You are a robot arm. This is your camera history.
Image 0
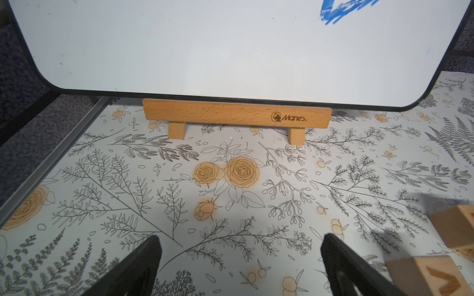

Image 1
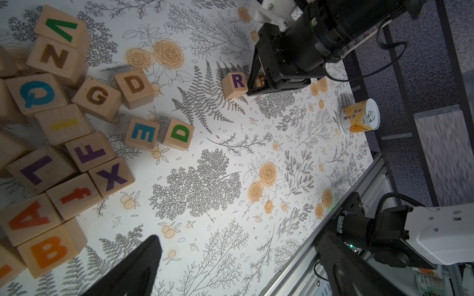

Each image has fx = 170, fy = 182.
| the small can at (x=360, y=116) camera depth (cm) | 40.9 |
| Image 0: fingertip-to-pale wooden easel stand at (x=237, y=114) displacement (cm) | left by 0.2, then up by 3.8, then forward by 10.6 |
